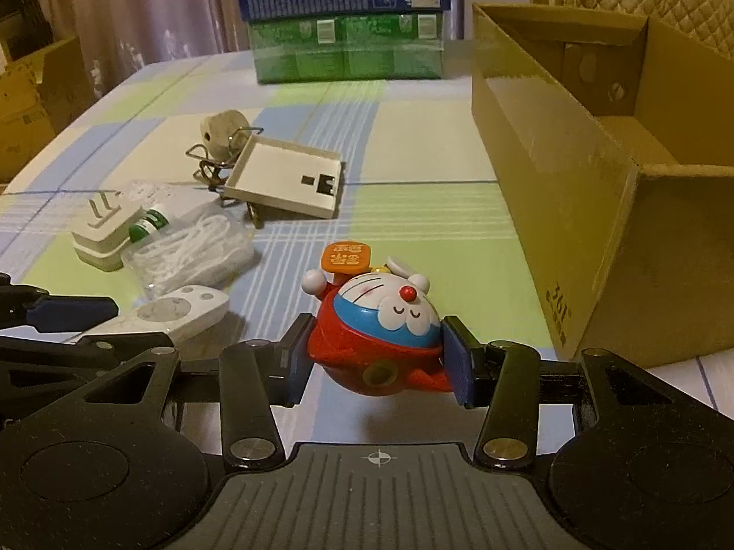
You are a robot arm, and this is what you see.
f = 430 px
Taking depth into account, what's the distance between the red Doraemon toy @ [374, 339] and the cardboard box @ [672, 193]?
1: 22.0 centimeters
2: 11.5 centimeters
2: 11.5 centimeters
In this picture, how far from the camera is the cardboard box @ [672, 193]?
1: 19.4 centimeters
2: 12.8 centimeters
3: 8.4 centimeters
2: 12.8 centimeters
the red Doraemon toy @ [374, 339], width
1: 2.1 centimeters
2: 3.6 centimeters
2: 3.6 centimeters
